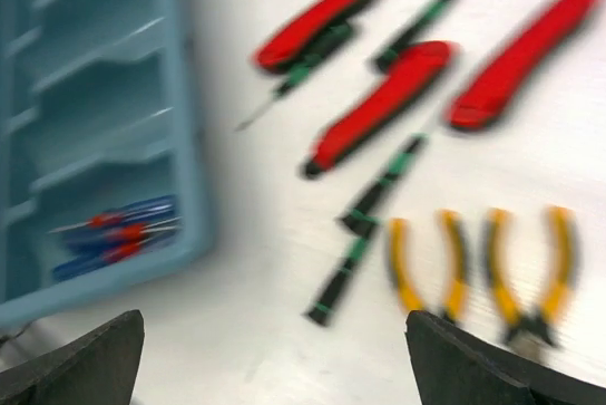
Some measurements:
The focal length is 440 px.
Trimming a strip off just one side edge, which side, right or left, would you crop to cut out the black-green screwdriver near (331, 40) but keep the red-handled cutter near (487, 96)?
left
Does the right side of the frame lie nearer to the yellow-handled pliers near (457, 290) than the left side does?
yes
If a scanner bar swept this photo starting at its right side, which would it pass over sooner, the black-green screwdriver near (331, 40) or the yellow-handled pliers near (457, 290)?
the yellow-handled pliers
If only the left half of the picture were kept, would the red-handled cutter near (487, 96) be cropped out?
yes
